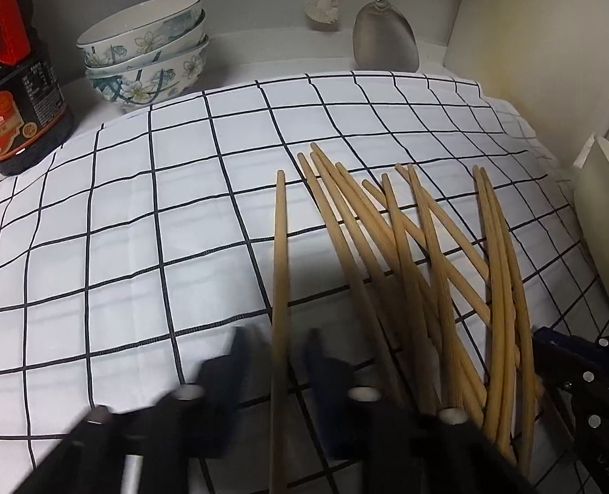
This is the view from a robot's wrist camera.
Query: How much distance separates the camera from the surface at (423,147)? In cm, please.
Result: The surface at (423,147) sits about 23.2 cm away.
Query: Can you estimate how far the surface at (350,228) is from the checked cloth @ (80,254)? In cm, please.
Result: Just about 16.0 cm.
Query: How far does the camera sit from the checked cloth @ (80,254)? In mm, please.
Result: Somewhere near 140 mm.
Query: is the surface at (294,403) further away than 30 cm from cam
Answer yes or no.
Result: No.
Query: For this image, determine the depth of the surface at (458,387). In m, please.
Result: About 0.117 m.
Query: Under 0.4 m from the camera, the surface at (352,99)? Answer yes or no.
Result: Yes.
